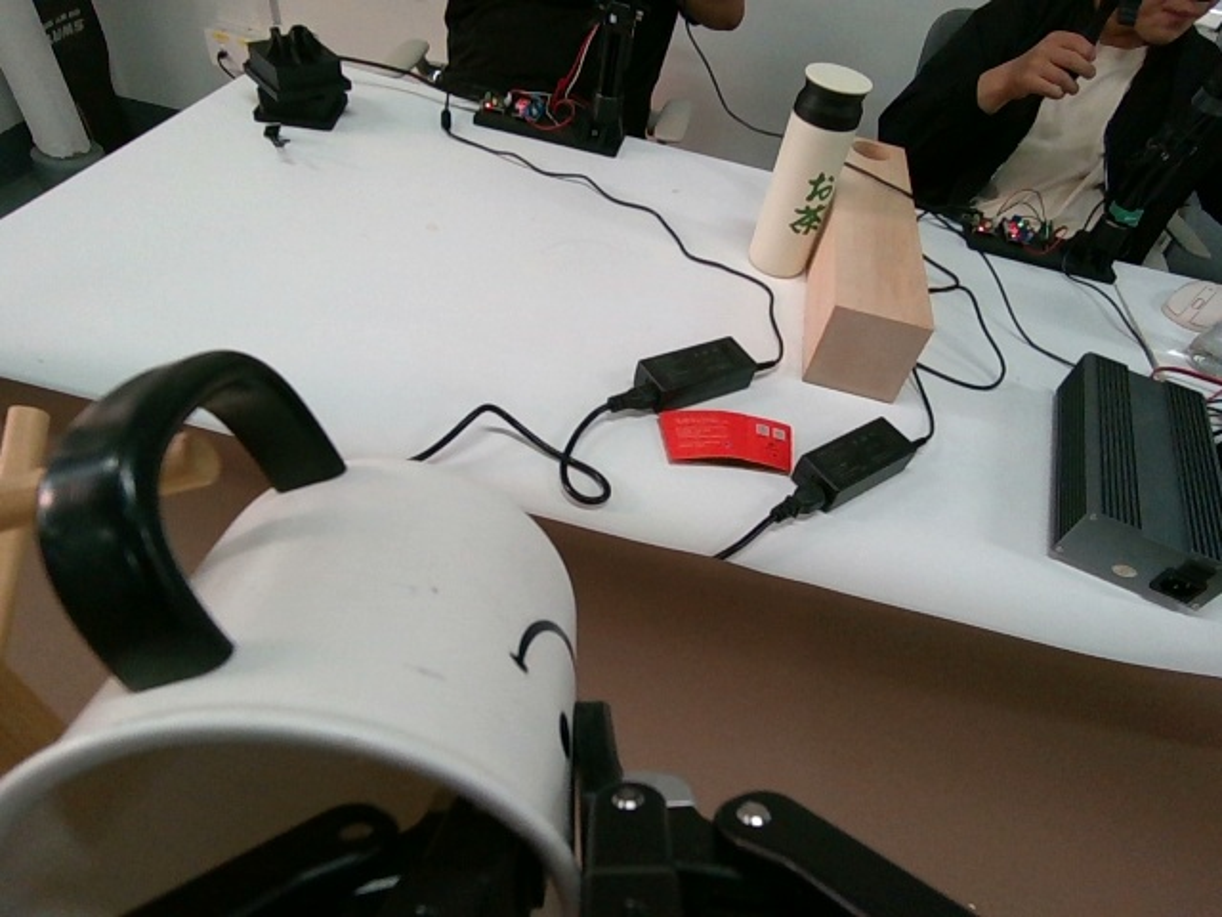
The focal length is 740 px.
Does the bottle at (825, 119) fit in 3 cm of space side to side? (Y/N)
N

